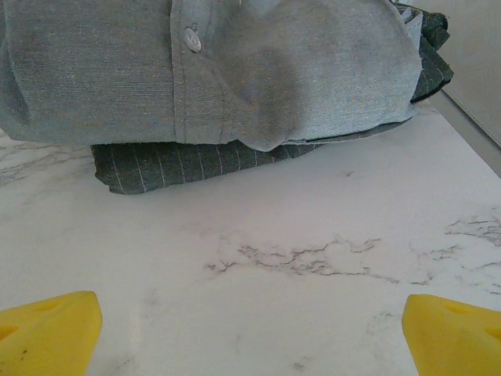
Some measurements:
### Robot self-check: advance 20 centimetres in gripper direction; still short of the medium grey shirt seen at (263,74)? True or false?
False

### Side offset from my fingertips to the medium grey shirt?
0.5 centimetres to the right, roughly.

### you need to point at the medium grey shirt - up or down in your camera picture?
Direction: up.

